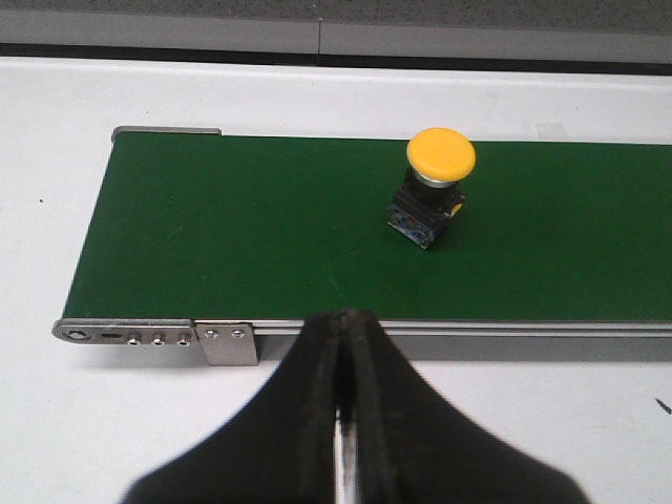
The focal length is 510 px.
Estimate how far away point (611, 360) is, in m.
0.38
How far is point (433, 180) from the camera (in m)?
0.28
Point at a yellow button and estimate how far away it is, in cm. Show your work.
Position in the image: (442, 154)
Opposite edges: (407, 154), (475, 154)
Size in pixels = 475 - 407 = 68 px
Actual size ~ 3.7 cm
Depth = focal length * actual size / size in pixels = 510 * 3.7 / 68 = 27.8 cm
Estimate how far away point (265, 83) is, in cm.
51.7
